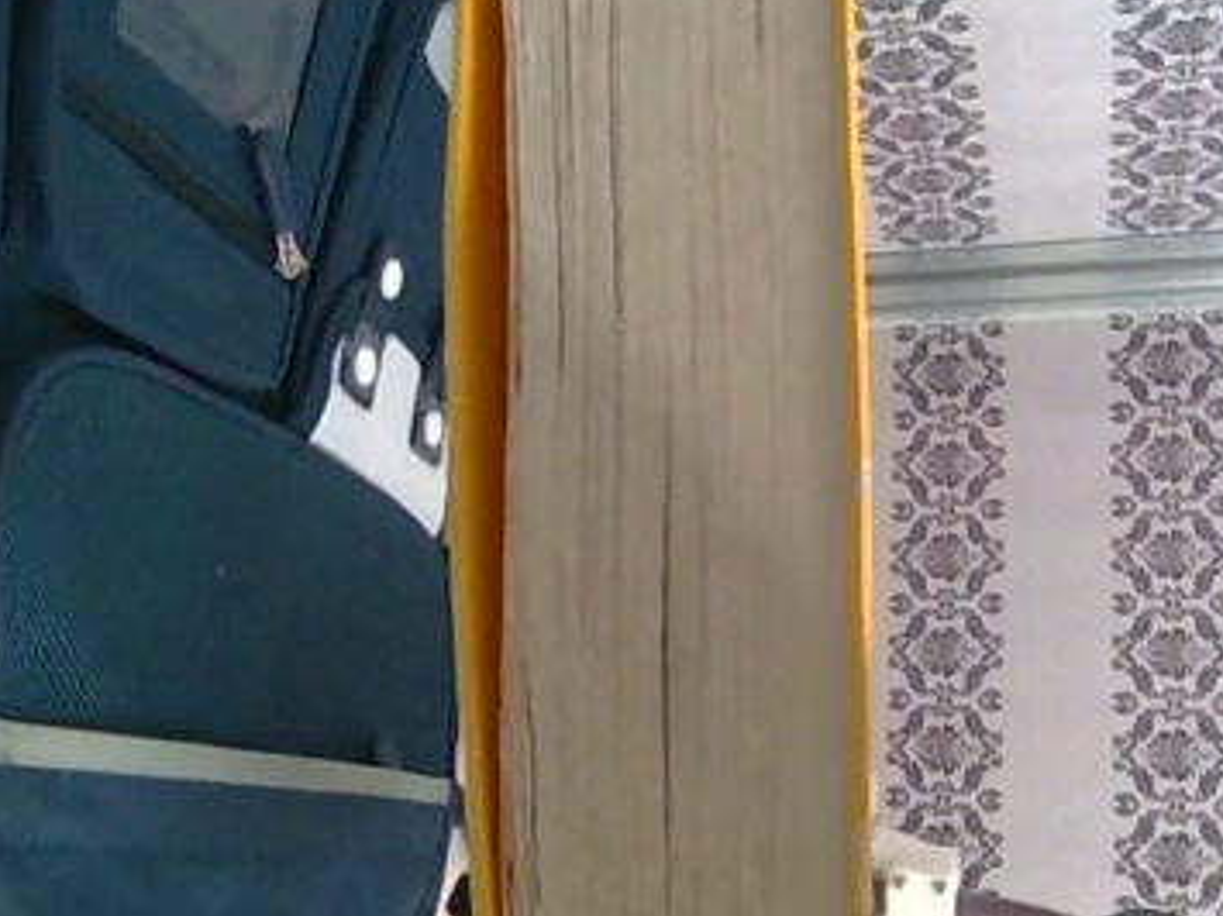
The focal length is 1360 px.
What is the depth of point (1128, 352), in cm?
84.4
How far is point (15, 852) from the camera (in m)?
0.302
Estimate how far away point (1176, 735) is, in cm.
79.1
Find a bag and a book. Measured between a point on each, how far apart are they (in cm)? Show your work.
Bag: at (32, 687), depth: about 30.9 cm
Book: at (659, 538), depth: about 5.6 cm
Offset across the image: about 15.1 cm
Depth offset = 30.9 - 5.6 = 25.3 cm
Total distance = sqrt(offset across the image^2 + depth offset^2) = sqrt(15.1^2 + 25.3^2) = 29.5 cm
